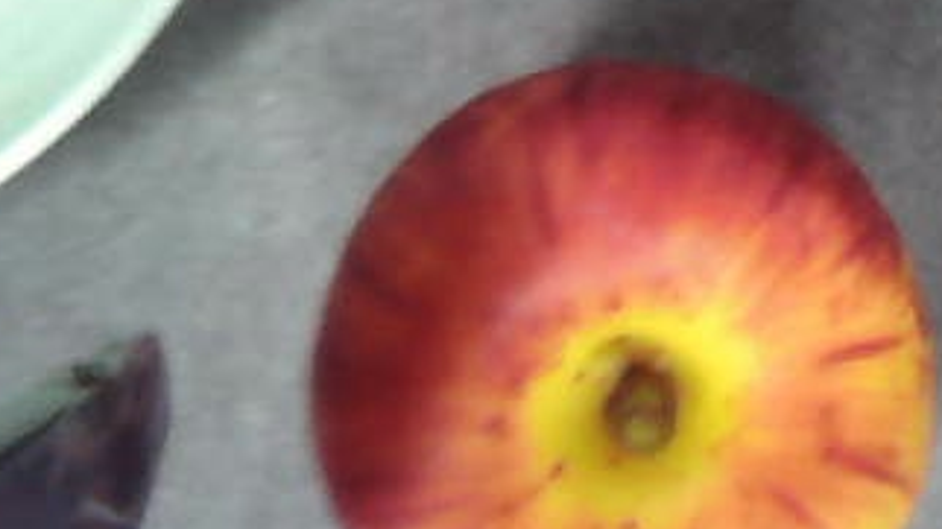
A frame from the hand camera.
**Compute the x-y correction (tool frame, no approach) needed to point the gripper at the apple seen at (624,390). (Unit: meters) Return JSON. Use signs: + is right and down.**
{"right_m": -0.001, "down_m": 0.003}

